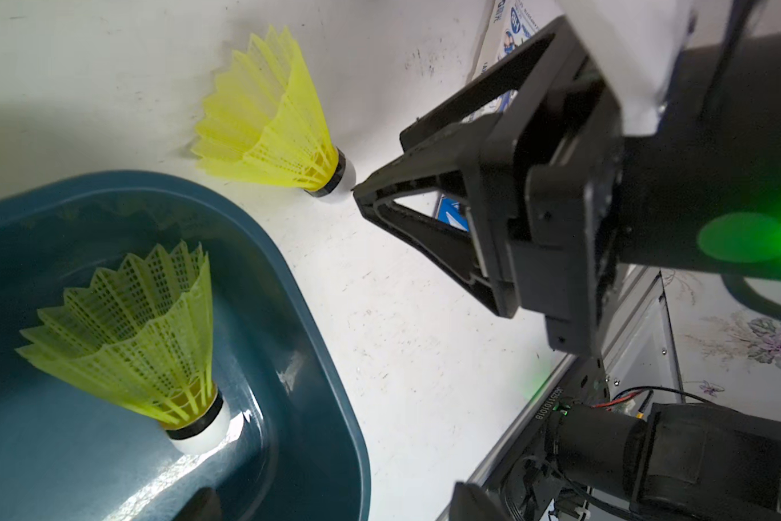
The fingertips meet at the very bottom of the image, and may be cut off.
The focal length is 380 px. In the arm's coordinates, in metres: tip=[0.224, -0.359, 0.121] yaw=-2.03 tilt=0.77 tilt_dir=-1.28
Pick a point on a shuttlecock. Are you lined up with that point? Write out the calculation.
Shuttlecock: pixel (144, 374)
Where the gripper would land if lowered straight down: (229, 417)
Error right in the image ≈ -0.036 m
Error up in the image ≈ 0.025 m
Image right, in the arm's axes = (cos(yaw), sin(yaw)) = (cos(-2.03), sin(-2.03)) = (-0.443, -0.896)
Image up, in the arm's axes = (-sin(yaw), cos(yaw)) = (0.896, -0.443)
Move = error right * image right + error up * image up = -0.036 * (-0.443, -0.896) + 0.025 * (0.896, -0.443) = (0.038, 0.021) m
Goal = tip + move = (0.224, -0.359) + (0.038, 0.021) = (0.262, -0.338) m
Length of the move = sqrt(0.038^2 + 0.021^2) = 0.043 m
Lined up (within 0.02 m)? 0.043 >= 0.02, so no
